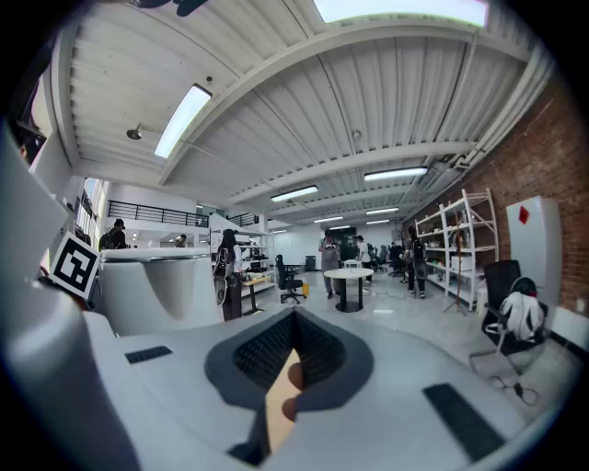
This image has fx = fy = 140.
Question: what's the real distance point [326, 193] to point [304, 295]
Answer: ~2.96 metres

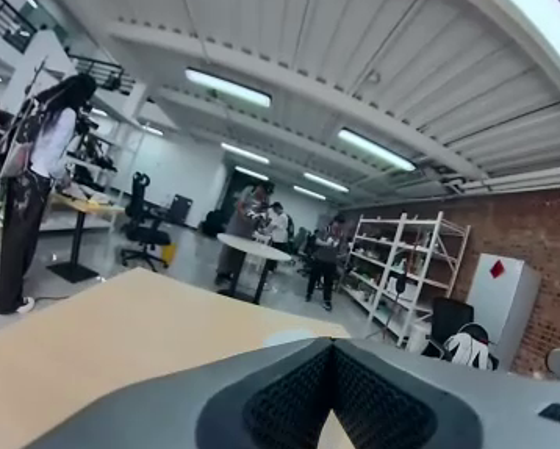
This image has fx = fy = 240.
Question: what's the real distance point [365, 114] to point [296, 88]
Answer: ~0.88 metres

